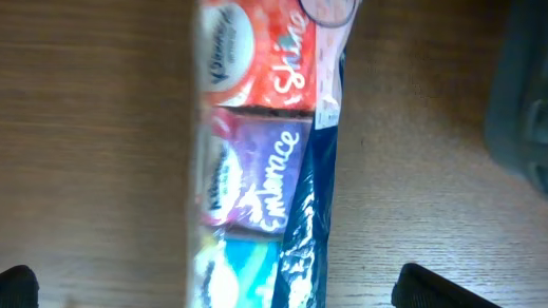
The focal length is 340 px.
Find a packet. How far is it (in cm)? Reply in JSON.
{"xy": [274, 18], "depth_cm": 13.7}
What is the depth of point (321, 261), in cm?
16.5
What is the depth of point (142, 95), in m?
0.203
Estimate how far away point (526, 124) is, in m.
0.166
